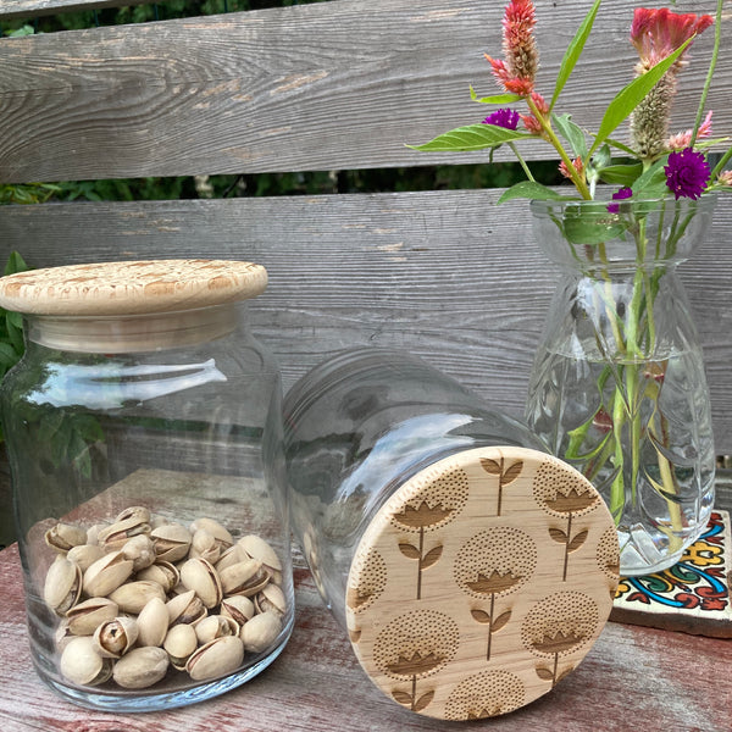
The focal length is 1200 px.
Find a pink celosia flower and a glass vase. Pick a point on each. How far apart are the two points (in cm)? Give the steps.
Pink celosia flower: pixel (652, 51), depth: about 48.6 cm
Glass vase: pixel (628, 369), depth: about 51.0 cm
Difference across the image: about 12.8 cm
Depth difference = 51.0 - 48.6 = 2.4 cm
Total distance = sqrt(difference across the image^2 + depth difference^2) = sqrt(12.8^2 + 2.4^2) = 13.0 cm
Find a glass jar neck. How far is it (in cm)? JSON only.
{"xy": [133, 331], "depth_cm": 45.1}
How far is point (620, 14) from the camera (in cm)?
59.7
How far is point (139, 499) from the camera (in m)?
0.506
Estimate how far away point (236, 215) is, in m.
0.697
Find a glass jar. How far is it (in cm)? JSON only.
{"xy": [444, 536], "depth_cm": 43.1}
